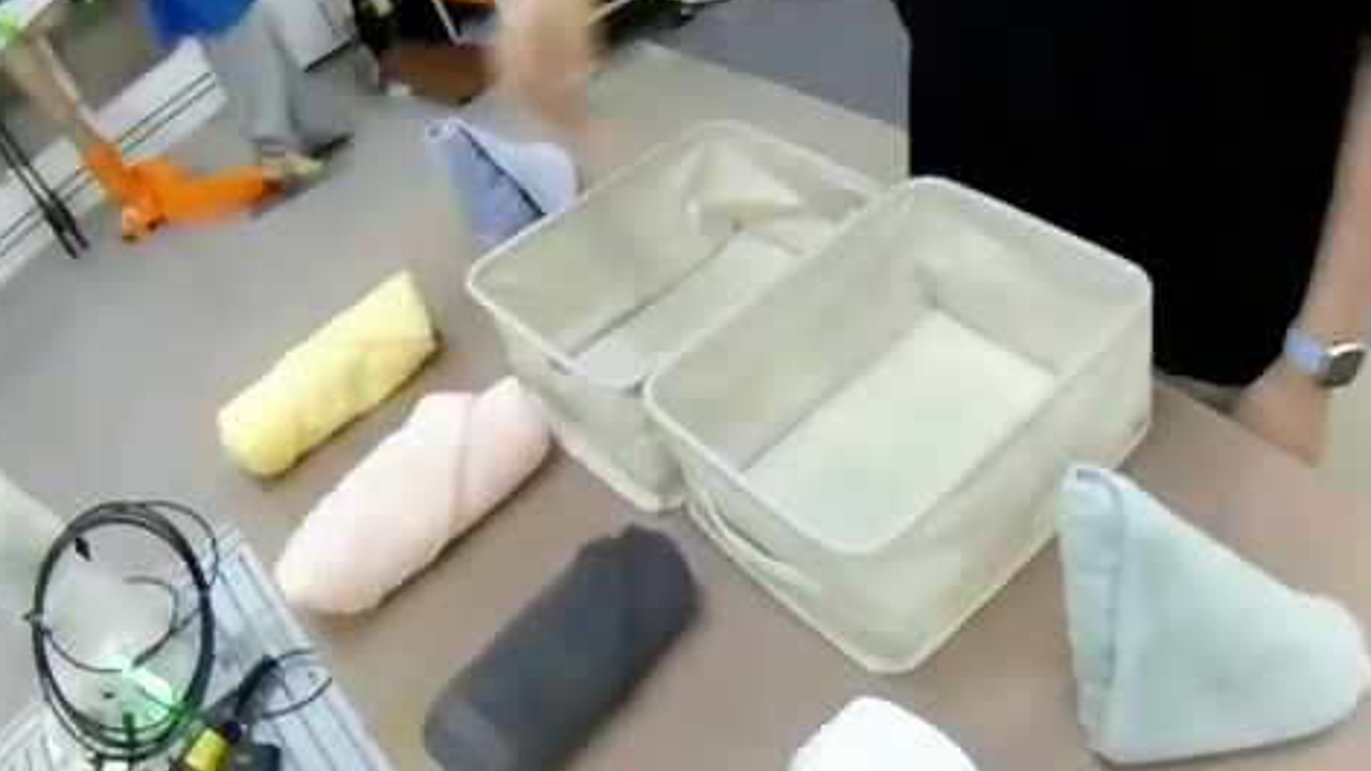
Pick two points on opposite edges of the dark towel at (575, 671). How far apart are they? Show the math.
Actual size ≈ 8.6 cm
Edges: (518, 613), (612, 708)
Size in the image = sqrt((612 - 518)^2 + (708 - 613)^2) = 134 px
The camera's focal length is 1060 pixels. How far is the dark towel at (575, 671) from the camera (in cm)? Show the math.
Distance = focal length * actual size / size in the image = 1060 * 8.6 / 134 = 68.0 cm
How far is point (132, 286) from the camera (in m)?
3.148
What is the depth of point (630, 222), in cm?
87.9
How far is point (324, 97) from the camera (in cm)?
358.3
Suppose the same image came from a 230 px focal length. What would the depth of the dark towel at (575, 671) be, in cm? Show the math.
Distance = focal length * actual size / size in the image = 230 * 8.6 / 134 = 14.8 cm
